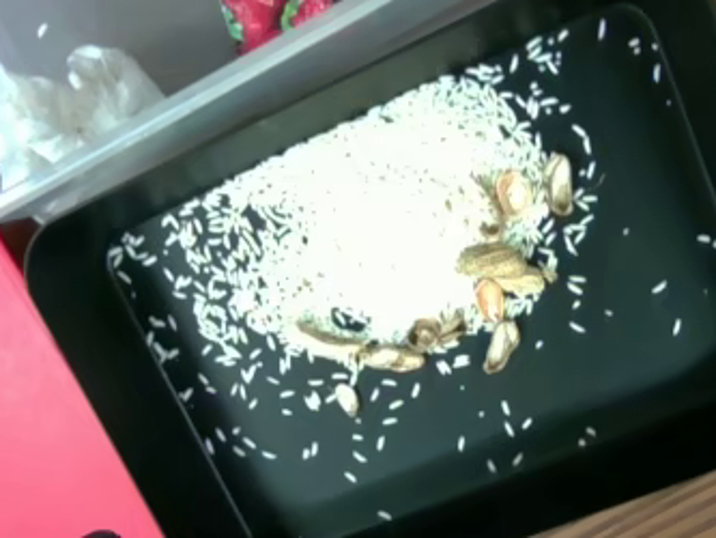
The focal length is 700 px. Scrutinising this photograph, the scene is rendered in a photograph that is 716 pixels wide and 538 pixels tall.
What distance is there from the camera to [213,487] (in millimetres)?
323

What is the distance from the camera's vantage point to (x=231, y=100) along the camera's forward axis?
21.1cm

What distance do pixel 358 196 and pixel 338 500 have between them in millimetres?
137

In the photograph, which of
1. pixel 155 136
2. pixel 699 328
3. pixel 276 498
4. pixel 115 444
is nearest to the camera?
pixel 155 136

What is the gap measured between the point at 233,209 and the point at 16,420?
147 millimetres

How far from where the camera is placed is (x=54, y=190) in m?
0.225

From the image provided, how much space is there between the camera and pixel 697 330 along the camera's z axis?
0.890 feet

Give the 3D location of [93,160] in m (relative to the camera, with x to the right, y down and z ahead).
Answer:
(-0.072, -0.030, 0.209)

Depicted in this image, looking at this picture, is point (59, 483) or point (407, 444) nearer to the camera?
point (407, 444)

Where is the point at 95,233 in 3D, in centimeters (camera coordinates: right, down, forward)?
(-10.7, -1.4, 31.0)

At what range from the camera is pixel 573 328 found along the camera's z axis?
28.1cm

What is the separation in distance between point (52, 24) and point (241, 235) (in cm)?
11.1

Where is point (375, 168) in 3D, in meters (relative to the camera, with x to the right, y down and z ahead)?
(0.008, -0.040, 0.287)

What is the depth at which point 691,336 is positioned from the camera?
27.2 cm

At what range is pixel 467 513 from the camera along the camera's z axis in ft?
0.977

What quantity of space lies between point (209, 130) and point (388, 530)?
18.6cm

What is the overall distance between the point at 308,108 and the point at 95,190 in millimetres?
84

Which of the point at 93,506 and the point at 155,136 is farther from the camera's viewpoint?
the point at 93,506

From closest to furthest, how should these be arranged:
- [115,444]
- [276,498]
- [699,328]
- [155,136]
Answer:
[155,136] < [699,328] < [115,444] < [276,498]

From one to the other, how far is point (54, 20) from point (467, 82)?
0.168 metres

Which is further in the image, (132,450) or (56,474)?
(56,474)

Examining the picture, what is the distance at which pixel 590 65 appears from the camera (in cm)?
26.5

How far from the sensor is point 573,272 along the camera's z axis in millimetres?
277
